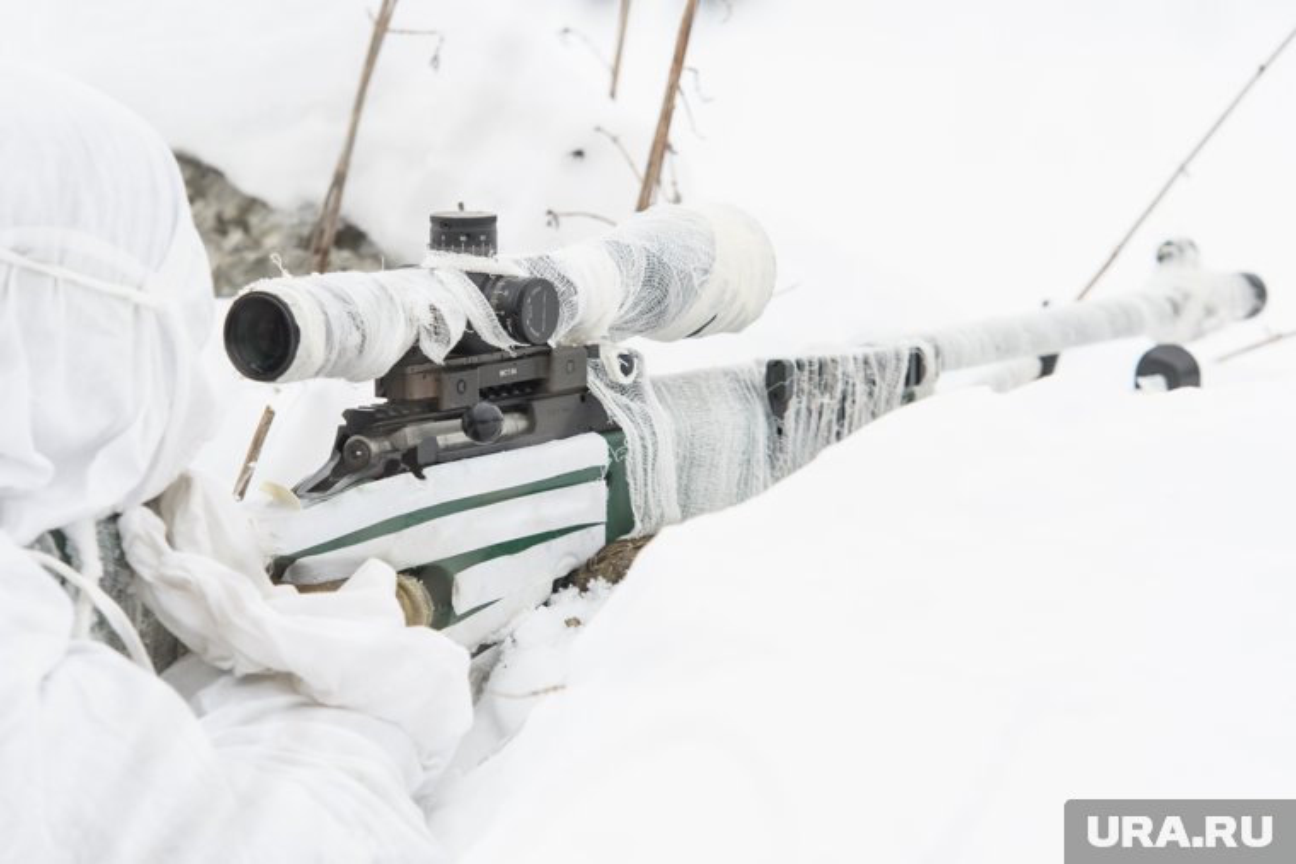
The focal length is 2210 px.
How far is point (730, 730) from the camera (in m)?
0.863
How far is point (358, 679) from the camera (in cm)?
96.4
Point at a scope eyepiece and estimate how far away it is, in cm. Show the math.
Position in the image: (261, 336)
Edge pixels: (254, 292), (268, 380)
Size in the image = √((268 − 254)² + (380 − 292)²) = 89 px
Physical size ≈ 4.3 cm
Distance = focal length × physical size / size in the image = 2210 × 4.3 / 89 = 106.8 cm
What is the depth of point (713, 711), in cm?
87.1
